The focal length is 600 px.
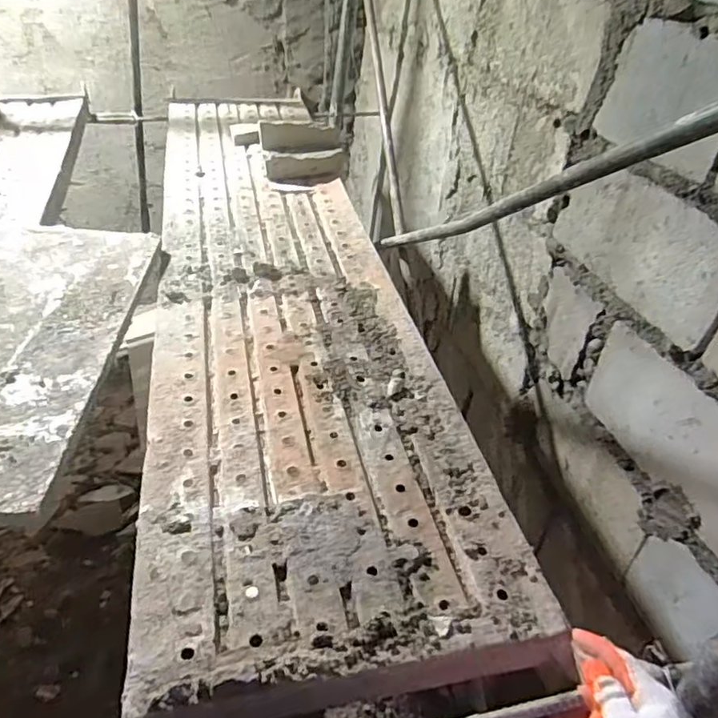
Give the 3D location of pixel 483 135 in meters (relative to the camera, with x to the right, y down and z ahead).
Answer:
(0.295, -0.532, 1.400)

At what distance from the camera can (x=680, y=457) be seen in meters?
0.915

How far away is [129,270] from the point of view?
1012mm

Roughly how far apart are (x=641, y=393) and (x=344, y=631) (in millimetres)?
666

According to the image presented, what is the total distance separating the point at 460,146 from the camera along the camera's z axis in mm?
1519

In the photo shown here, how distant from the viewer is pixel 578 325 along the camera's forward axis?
1119 mm

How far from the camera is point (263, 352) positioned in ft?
2.980

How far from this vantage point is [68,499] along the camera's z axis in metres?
1.657

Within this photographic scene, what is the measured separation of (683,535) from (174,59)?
6.998 feet

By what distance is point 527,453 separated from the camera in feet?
4.438

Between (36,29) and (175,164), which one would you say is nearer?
(175,164)

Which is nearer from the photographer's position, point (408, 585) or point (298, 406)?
point (408, 585)

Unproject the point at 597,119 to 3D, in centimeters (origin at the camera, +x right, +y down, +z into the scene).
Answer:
(41.8, -42.0, 103.0)

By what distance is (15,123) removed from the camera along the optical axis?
60.54 inches

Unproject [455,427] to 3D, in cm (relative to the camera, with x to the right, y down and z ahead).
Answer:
(12.4, 8.7, 78.4)

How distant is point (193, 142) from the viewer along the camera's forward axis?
1.553 m

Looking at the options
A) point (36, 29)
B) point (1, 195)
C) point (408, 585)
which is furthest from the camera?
point (36, 29)

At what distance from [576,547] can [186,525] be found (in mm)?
853

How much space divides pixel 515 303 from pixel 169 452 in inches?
34.37

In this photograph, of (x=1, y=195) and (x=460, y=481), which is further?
(x=1, y=195)

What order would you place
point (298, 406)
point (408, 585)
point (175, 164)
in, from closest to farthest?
1. point (408, 585)
2. point (298, 406)
3. point (175, 164)

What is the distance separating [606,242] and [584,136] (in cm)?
20.4

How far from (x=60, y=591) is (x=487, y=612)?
3.973 ft
